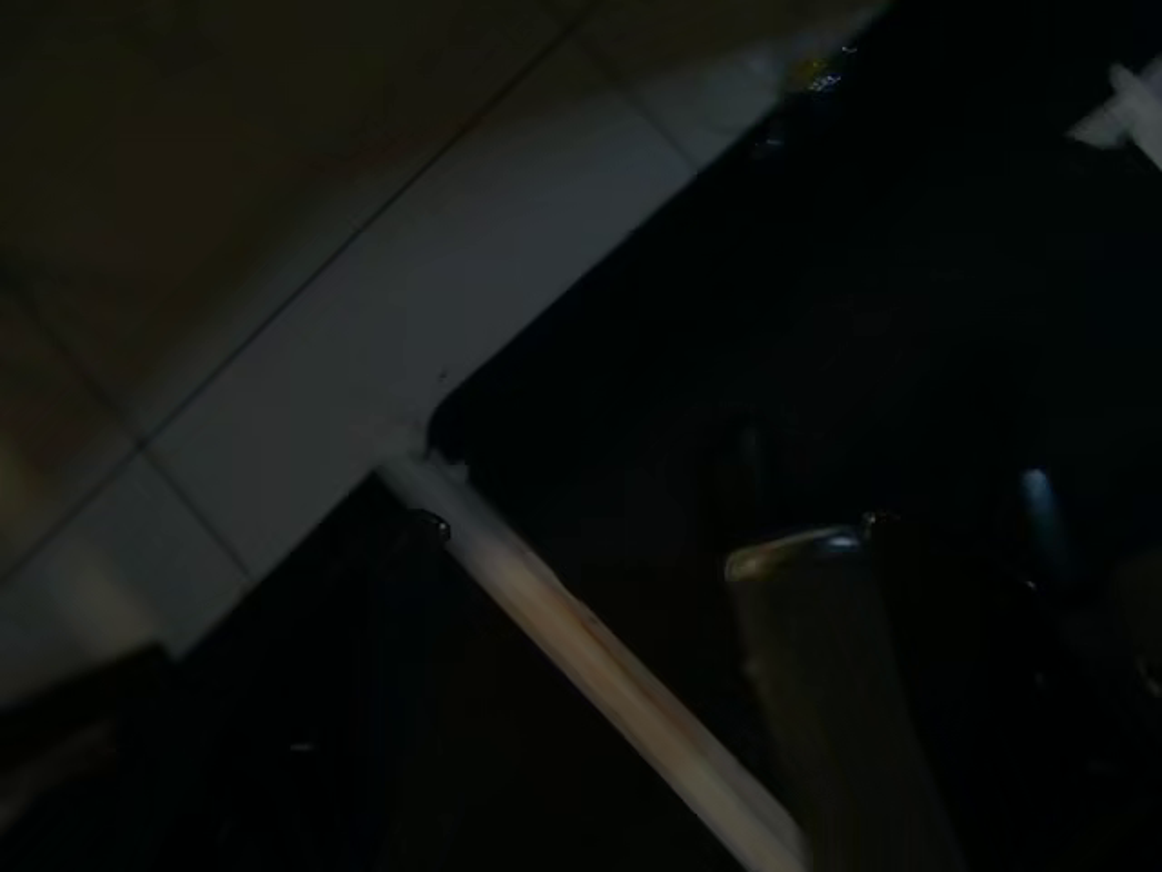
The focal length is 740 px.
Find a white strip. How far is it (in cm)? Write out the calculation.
Position in the image: (712, 782)
Opposite edges: (575, 684), (620, 642)
Size in pixels = √((620 − 575)² + (684 − 642)²) = 62 px
Actual size ≈ 5.9 cm
Distance = focal length × actual size / size in pixels = 740 × 5.9 / 62 = 70.4 cm
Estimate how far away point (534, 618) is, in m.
0.708
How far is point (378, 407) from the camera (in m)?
0.740
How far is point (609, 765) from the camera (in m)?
0.709
